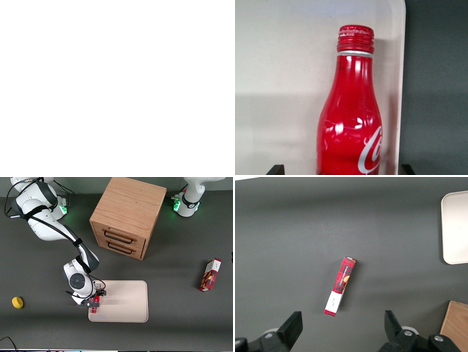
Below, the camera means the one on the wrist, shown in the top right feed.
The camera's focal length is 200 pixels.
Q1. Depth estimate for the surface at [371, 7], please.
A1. 18.6 cm

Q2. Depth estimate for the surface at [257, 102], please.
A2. 19.4 cm

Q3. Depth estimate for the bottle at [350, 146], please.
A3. 13.4 cm

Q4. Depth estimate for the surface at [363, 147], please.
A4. 13.5 cm

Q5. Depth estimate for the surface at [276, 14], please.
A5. 19.1 cm

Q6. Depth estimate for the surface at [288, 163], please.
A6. 19.3 cm

